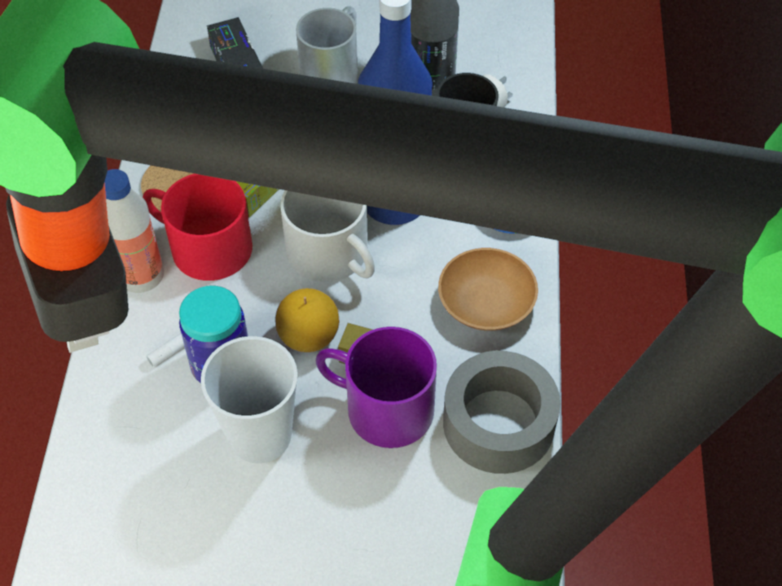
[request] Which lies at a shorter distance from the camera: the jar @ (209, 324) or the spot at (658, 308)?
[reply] In this photo, of the jar @ (209, 324) and the spot at (658, 308), the one closer to the camera is the jar @ (209, 324).
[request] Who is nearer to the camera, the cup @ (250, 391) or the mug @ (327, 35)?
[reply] Looking at the cup @ (250, 391) and the mug @ (327, 35), what sits nearer the lens is the cup.
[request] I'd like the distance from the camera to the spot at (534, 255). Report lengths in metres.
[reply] The image puts the spot at (534, 255) at a depth of 1.34 meters.
